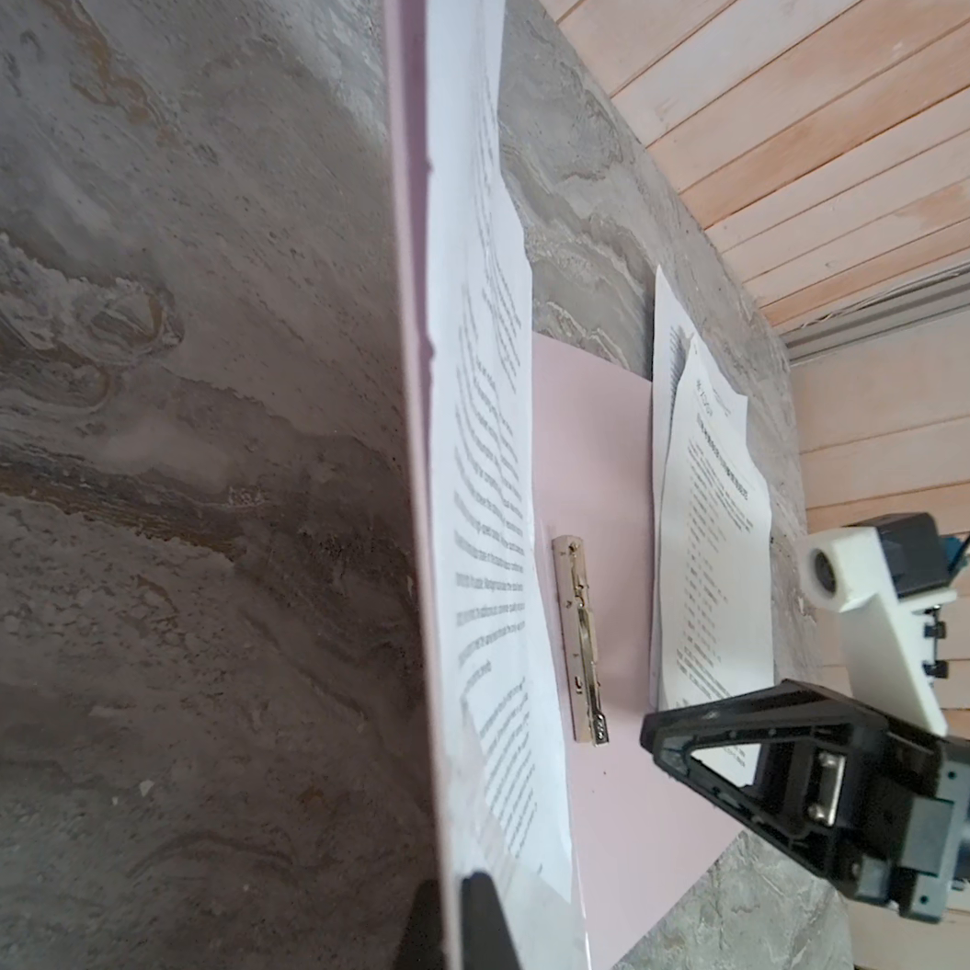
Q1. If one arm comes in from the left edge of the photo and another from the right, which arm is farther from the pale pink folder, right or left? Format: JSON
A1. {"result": "left"}

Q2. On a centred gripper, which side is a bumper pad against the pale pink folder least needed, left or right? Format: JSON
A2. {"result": "left"}

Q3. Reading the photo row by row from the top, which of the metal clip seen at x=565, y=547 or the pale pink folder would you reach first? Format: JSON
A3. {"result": "the metal clip"}

